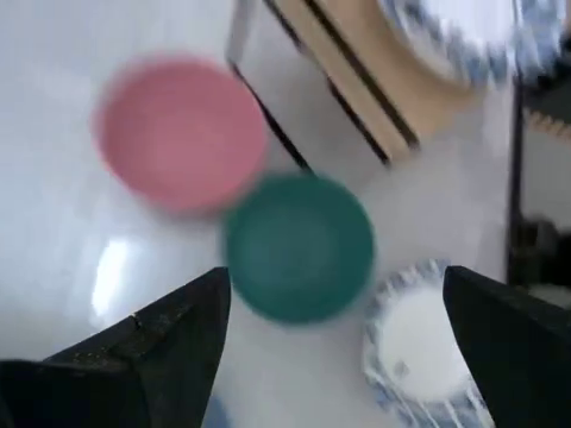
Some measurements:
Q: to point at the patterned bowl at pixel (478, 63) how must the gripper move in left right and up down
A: right: 121 millimeters; up: 67 millimeters
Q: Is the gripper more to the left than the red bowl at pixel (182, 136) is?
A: no
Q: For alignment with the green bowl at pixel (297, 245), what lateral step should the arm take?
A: left: 17 millimeters
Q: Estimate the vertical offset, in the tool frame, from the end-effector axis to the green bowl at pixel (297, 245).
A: down: 123 millimeters
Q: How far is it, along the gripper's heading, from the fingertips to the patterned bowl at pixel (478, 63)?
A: ~213 millimeters
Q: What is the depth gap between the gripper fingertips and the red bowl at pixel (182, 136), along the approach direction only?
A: ~329 millimeters
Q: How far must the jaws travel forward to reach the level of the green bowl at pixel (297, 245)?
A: ~304 millimeters
